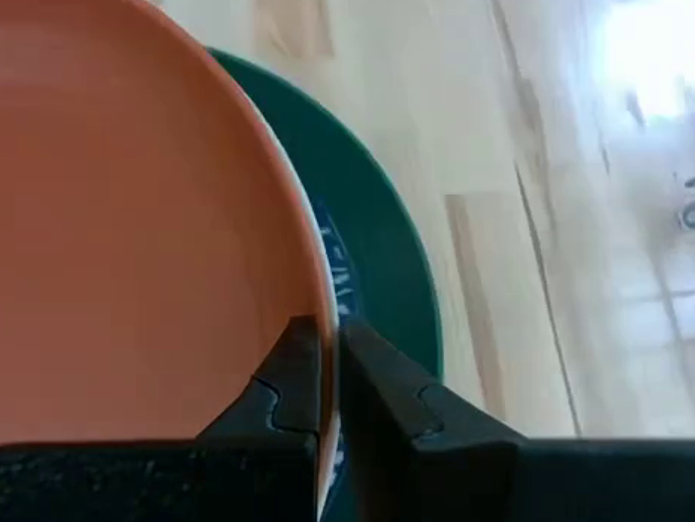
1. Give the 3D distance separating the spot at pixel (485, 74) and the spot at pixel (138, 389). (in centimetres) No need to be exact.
24 centimetres
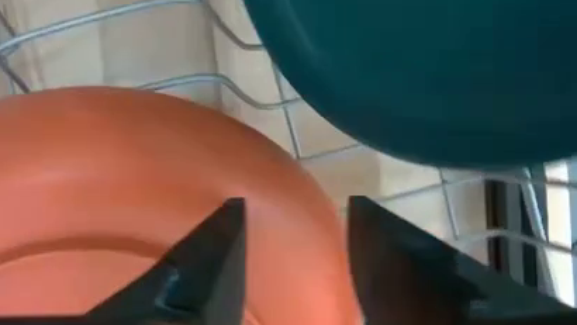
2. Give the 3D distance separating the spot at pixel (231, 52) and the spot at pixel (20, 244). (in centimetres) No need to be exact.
13 centimetres
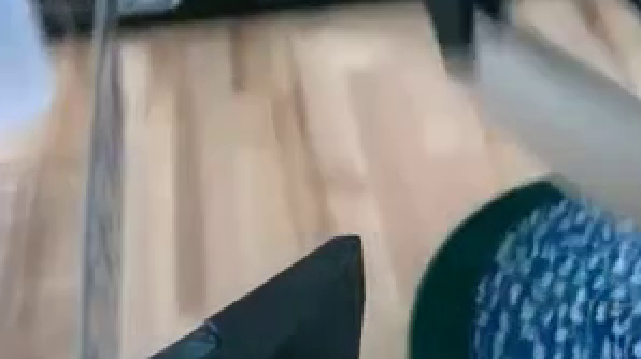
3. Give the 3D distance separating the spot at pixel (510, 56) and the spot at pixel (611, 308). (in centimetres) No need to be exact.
20 centimetres
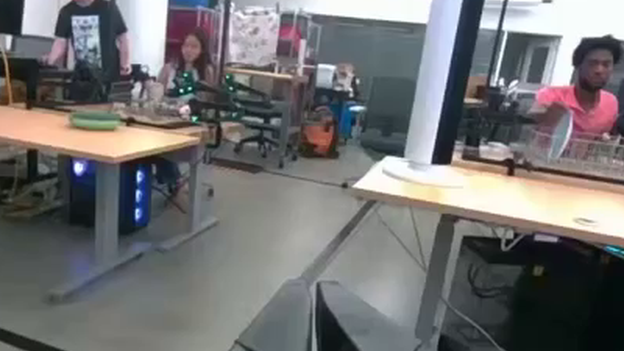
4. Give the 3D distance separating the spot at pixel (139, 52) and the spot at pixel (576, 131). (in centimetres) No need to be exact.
341 centimetres
